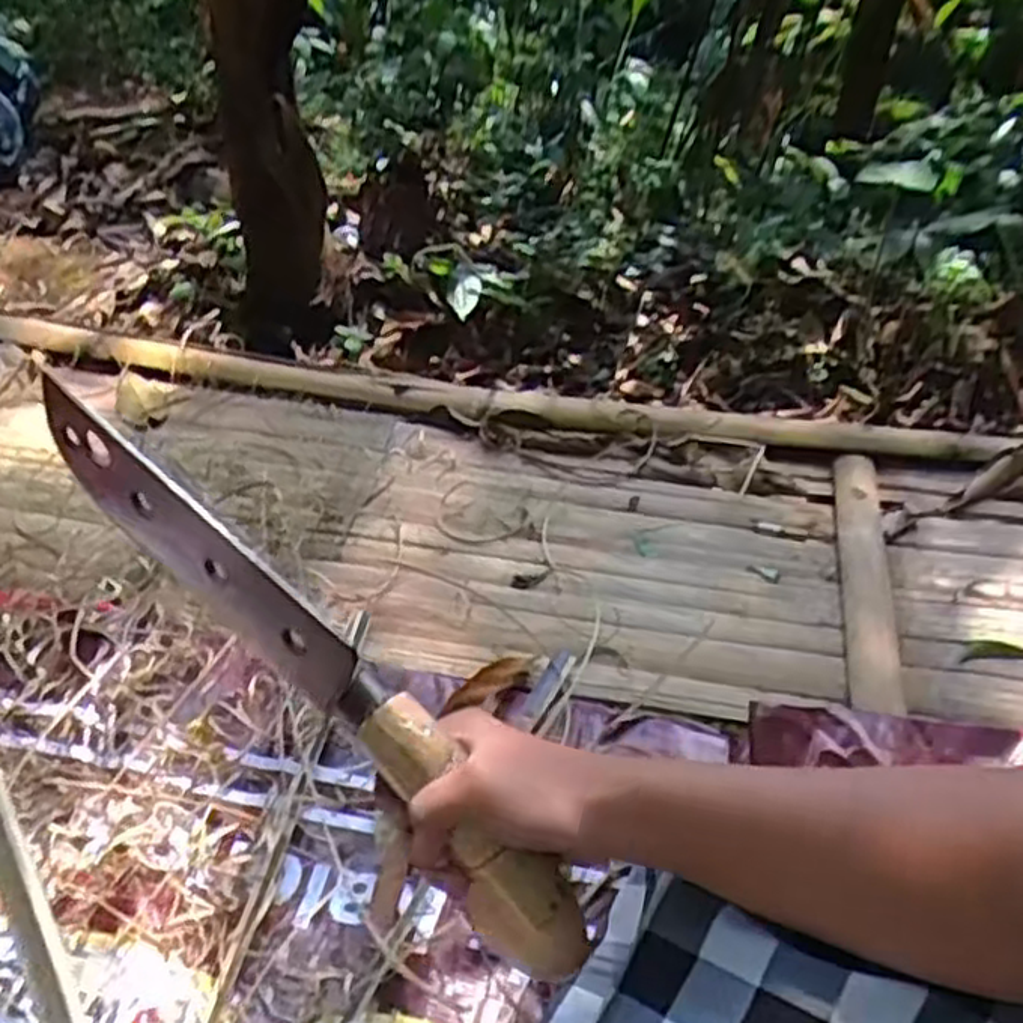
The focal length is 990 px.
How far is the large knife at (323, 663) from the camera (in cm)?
46.8
